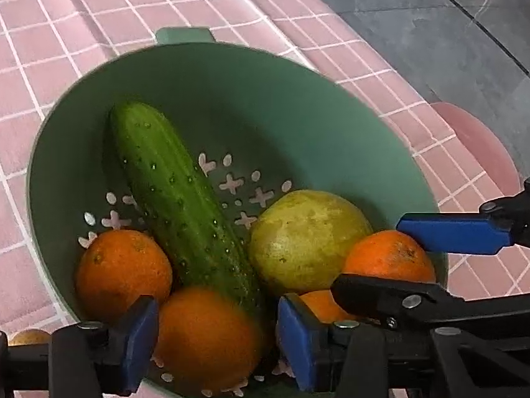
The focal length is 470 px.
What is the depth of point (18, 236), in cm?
23.2
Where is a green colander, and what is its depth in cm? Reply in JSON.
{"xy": [269, 127], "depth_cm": 27.6}
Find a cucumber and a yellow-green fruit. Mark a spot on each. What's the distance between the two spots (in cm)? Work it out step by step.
Cucumber: at (179, 203), depth ≈ 21.2 cm
Yellow-green fruit: at (303, 238), depth ≈ 21.0 cm
Gap across the image ≈ 5.9 cm
Depth gap = 21.2 − 21.0 = 0.2 cm
Distance = √(gap across the image² + depth gap²) = √(5.9² + 0.2²) = 5.9 cm
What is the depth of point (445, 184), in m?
0.352
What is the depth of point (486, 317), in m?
0.117
